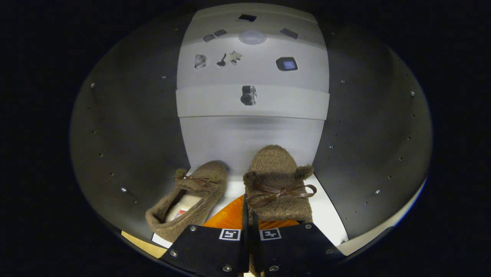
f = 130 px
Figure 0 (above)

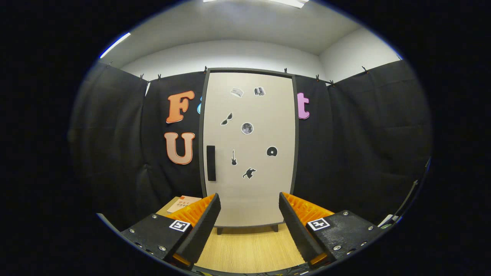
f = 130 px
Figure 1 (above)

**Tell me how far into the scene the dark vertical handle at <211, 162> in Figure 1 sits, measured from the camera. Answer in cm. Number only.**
42.2

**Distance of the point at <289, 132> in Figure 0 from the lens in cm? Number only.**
26.6

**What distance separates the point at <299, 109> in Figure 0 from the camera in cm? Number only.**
24.2

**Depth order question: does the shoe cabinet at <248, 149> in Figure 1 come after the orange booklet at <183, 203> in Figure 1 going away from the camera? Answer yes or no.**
no

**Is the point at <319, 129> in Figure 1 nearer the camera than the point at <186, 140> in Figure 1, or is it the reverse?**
point at <186, 140> in Figure 1

